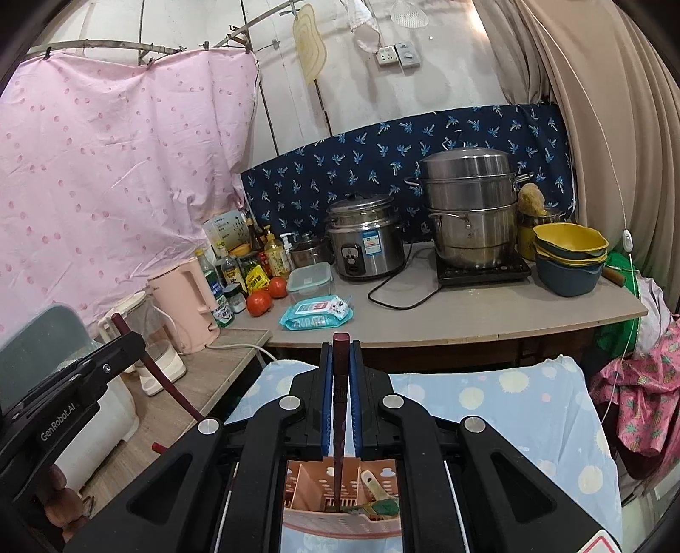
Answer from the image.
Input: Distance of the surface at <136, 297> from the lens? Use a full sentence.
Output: The surface at <136, 297> has a depth from the camera of 51.0 cm.
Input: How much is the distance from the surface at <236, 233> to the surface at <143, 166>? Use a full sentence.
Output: The direct distance between the surface at <236, 233> and the surface at <143, 166> works out to 55.2 cm.
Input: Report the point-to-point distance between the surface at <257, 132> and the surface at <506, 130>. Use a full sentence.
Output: The direct distance between the surface at <257, 132> and the surface at <506, 130> works out to 113.3 cm.
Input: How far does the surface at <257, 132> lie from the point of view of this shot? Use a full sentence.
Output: Looking through the camera, the surface at <257, 132> is about 111.6 cm away.
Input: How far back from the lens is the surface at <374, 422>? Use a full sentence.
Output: Relative to the camera, the surface at <374, 422> sits at a depth of 6.9 cm.
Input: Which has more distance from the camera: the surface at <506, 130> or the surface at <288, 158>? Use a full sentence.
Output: In this photo, of the surface at <288, 158> and the surface at <506, 130>, the more distant one is the surface at <288, 158>.
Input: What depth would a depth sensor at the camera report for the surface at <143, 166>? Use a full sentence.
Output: The surface at <143, 166> appears at a camera distance of 64.6 cm.
